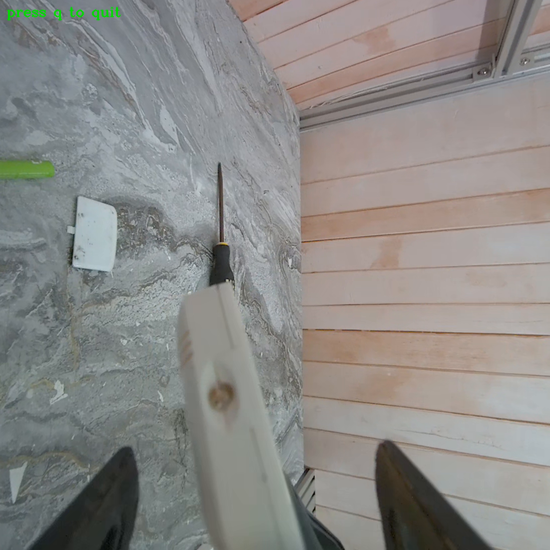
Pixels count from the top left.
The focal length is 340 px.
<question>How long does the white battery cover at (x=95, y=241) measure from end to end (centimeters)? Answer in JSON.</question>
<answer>{"estimate_cm": 4.9}</answer>
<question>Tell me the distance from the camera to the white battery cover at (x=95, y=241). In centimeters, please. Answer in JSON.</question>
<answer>{"estimate_cm": 25.0}</answer>
